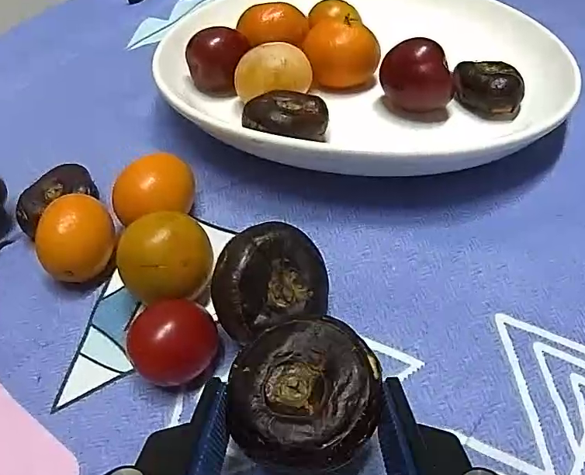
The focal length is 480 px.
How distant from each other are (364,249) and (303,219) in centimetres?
3.1

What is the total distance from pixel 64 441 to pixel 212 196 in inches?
5.04

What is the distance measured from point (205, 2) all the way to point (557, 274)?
0.399 m

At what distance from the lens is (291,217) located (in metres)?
0.210

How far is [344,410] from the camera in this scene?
10.6 cm

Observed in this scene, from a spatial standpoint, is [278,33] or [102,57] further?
[102,57]

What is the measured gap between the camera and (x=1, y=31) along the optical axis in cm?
109.2

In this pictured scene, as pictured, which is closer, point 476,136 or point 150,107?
point 476,136

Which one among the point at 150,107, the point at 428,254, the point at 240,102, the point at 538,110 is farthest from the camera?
the point at 150,107

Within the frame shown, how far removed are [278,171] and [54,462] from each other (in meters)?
0.164

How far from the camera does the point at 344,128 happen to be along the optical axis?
244 millimetres

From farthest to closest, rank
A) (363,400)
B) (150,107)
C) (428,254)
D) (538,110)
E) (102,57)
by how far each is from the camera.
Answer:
(102,57) → (150,107) → (538,110) → (428,254) → (363,400)

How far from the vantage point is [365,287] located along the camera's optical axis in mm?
181

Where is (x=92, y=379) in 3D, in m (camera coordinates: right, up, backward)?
(-0.074, -0.051, -0.161)

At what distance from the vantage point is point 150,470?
3.12 inches

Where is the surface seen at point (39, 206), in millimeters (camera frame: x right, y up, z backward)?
(-120, 16, -205)

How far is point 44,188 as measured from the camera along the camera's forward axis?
0.690 ft

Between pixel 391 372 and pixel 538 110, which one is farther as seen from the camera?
pixel 538 110

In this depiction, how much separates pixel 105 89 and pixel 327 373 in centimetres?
29.0

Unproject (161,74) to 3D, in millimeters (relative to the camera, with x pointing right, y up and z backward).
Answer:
(-71, 90, -245)

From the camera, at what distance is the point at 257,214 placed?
0.213 metres

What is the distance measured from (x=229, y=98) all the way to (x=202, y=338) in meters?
0.165

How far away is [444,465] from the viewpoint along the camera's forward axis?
0.078 metres
